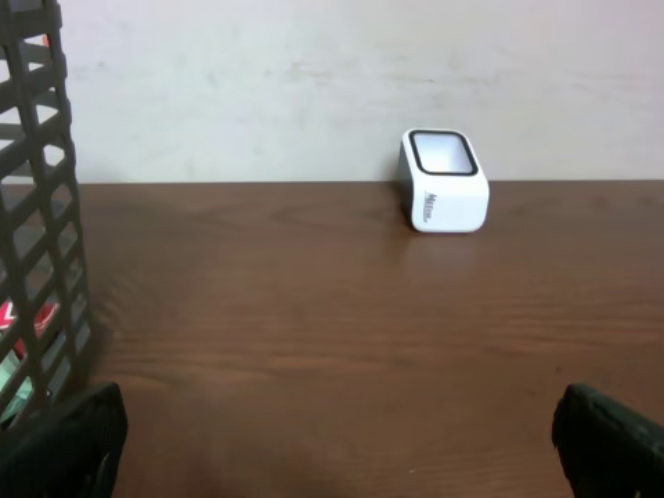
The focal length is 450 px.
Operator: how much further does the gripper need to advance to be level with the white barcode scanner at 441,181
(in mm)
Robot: About 411 millimeters, forward only.
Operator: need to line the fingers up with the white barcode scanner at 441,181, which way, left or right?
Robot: From what I can see, right.
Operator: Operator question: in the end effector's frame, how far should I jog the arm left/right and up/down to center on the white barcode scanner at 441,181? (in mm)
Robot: It's 117 millimeters to the right and 80 millimeters down.
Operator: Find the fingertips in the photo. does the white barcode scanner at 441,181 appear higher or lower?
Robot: The white barcode scanner at 441,181 is higher in the photo.
